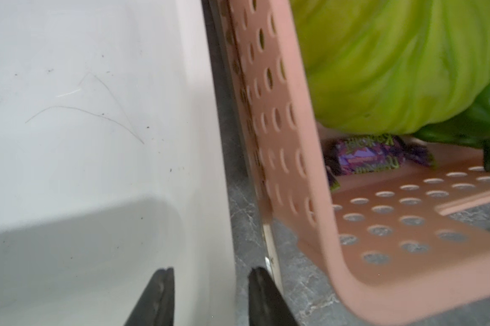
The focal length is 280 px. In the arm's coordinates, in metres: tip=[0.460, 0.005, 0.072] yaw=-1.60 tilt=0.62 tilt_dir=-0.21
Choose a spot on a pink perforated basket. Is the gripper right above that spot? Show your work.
Pink perforated basket: pixel (361, 228)
Going straight down, the gripper lands at: (198, 239)
Gap right in the image ≈ 0.061 m
Gap up in the image ≈ 0.014 m
Image right, in the arm's axes = (cos(yaw), sin(yaw)) = (cos(-1.60), sin(-1.60)) = (-0.029, -1.000)
Image up, in the arm's axes = (-sin(yaw), cos(yaw)) = (1.000, -0.029)
Move = gap right * image right + gap up * image up = 0.061 * (-0.029, -1.000) + 0.014 * (1.000, -0.029) = (0.012, -0.061) m
Target = tip + move = (0.460, 0.005) + (0.012, -0.061) = (0.472, -0.056) m
Length of the move = sqrt(0.012^2 + (-0.061)^2) = 0.062 m
Lined up (within 0.02 m)? 0.062 >= 0.02, so no
